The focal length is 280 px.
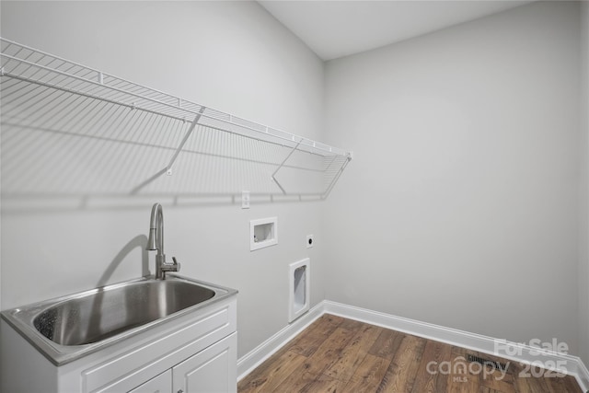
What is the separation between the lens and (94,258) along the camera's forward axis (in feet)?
4.11

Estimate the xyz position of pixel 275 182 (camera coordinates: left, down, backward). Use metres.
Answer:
(0.16, -0.11, -2.35)

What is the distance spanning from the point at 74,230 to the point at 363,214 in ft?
7.64

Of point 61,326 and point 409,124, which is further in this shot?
point 409,124

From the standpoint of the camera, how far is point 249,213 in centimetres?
209

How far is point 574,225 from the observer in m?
2.03

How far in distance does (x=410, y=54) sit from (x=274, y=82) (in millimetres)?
1315

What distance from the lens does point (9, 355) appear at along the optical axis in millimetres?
955

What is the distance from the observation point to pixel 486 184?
2293mm

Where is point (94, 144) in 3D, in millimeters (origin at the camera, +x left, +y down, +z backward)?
(883, -227, -1252)

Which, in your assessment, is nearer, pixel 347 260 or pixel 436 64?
pixel 436 64

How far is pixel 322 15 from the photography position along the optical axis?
90.8 inches

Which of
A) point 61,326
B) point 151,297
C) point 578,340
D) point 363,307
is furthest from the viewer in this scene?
point 363,307

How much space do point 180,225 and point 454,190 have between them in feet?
7.14

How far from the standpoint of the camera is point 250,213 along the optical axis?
2098mm

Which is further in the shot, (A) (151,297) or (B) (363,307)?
(B) (363,307)

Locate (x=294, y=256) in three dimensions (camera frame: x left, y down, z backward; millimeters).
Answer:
(-4, 547, -2596)

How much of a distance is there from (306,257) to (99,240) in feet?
6.06

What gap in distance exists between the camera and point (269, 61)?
2.29 m

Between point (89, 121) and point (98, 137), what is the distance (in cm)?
7

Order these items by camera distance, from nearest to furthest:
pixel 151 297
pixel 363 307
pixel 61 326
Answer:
pixel 61 326 → pixel 151 297 → pixel 363 307

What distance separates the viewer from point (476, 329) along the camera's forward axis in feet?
7.70

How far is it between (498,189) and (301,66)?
2004 millimetres
